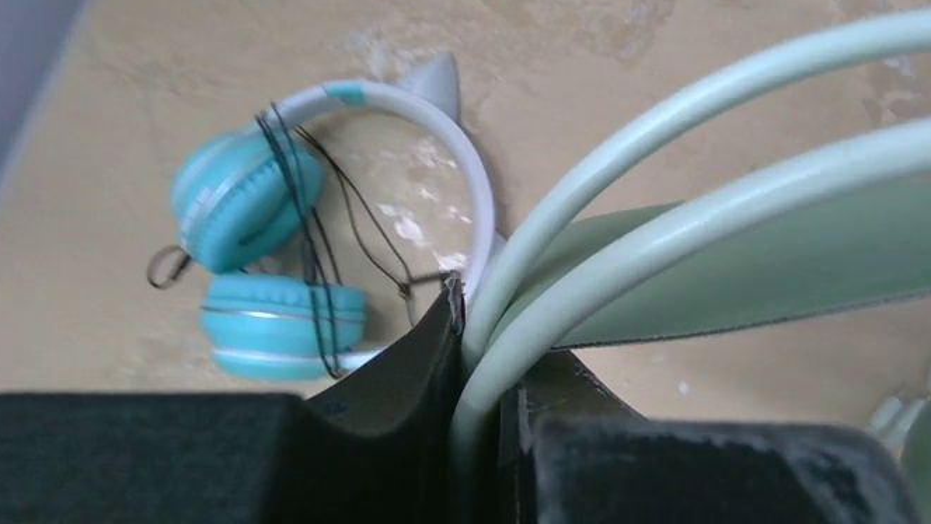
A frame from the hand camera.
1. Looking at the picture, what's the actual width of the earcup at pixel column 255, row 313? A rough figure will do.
I'd say 5 cm.
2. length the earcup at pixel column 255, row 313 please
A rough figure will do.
Roughly 8 cm at its longest.
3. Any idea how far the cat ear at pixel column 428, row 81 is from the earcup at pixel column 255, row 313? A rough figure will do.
Somewhere around 17 cm.
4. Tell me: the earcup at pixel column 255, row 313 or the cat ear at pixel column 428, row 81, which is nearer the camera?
Closer: the earcup
